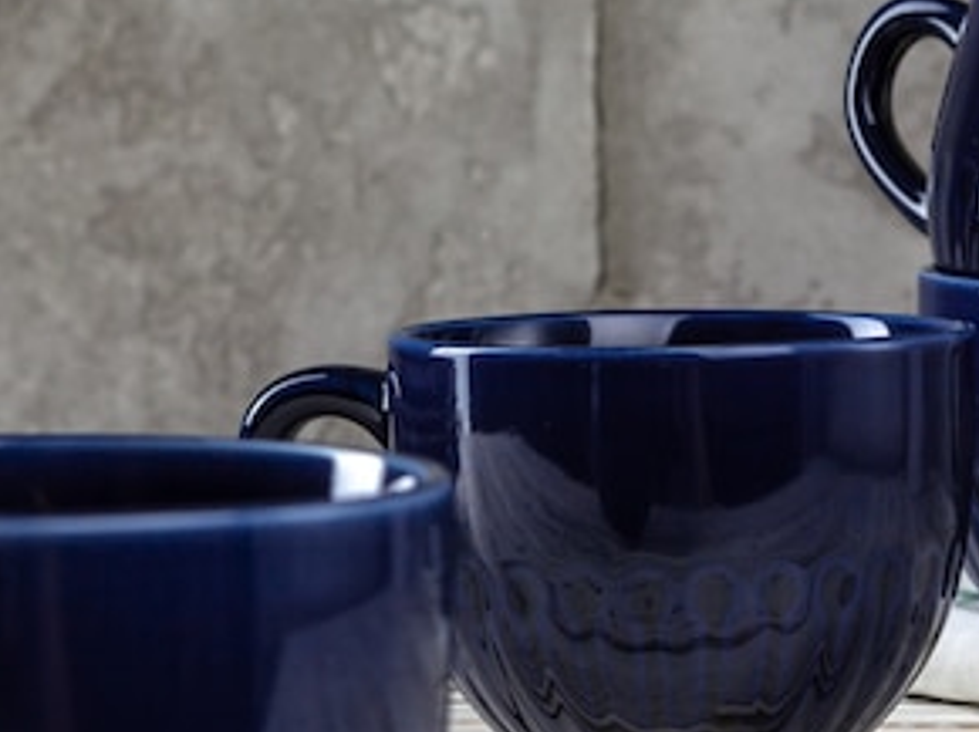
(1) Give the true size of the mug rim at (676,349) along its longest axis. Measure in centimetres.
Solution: I make the mug rim at (676,349) about 10.6 centimetres.
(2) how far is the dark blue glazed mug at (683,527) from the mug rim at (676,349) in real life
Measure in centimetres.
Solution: Roughly 3.2 centimetres.
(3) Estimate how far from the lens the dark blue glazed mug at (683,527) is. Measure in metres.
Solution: About 0.764 metres.
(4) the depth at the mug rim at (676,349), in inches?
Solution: It's about 29.8 inches away.
